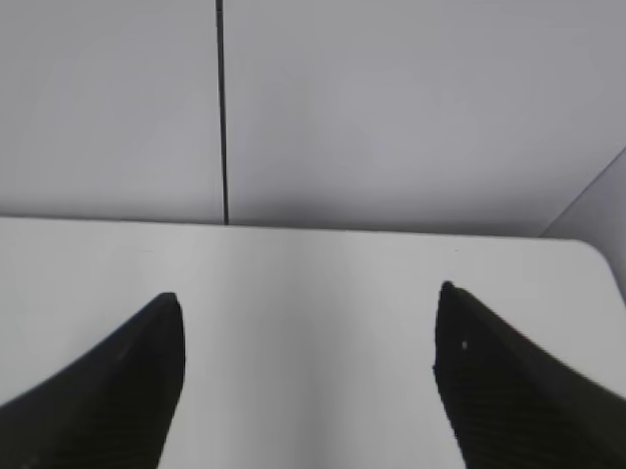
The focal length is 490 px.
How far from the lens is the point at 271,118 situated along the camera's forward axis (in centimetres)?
37.7

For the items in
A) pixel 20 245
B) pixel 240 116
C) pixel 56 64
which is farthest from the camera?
pixel 20 245

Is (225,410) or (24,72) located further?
(225,410)

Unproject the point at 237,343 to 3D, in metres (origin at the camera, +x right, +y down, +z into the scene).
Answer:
(-0.063, 0.091, 0.414)

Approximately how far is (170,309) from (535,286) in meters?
0.447

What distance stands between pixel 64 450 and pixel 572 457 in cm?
6.5

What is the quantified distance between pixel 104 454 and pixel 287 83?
30.4 cm

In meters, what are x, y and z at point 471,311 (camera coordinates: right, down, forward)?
(0.033, 0.016, 0.104)

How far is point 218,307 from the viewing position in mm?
428

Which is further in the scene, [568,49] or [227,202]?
[227,202]

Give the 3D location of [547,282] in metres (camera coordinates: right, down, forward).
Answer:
(0.229, 0.047, 0.484)

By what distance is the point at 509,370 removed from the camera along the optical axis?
0.273 ft

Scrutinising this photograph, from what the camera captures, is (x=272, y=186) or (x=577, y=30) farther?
(x=272, y=186)

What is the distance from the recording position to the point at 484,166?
1.493 feet

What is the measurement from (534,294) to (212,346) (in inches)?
11.96

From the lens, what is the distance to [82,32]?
302mm

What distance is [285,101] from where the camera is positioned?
1.186ft

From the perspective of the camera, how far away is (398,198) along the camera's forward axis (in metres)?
0.491

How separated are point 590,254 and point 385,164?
0.803 ft

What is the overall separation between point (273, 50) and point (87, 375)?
0.277 metres

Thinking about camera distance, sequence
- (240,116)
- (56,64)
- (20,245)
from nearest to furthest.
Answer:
(56,64), (240,116), (20,245)

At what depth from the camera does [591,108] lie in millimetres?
400

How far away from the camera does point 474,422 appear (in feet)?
0.325
